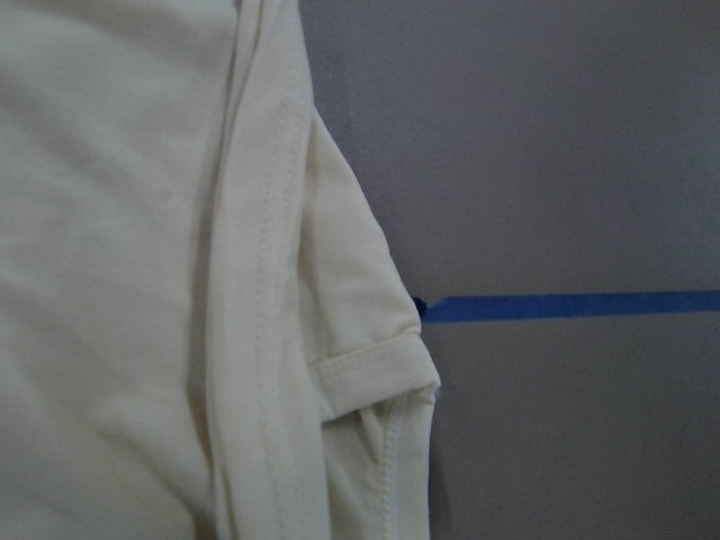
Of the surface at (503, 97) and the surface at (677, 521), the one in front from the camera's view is the surface at (677, 521).
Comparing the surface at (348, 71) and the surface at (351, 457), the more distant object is the surface at (348, 71).
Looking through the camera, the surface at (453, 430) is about seven inches away.
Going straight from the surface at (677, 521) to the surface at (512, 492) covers three inches.
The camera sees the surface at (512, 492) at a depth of seven inches.
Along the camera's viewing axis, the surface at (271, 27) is eight inches out.
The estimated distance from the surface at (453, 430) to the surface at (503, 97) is six inches.
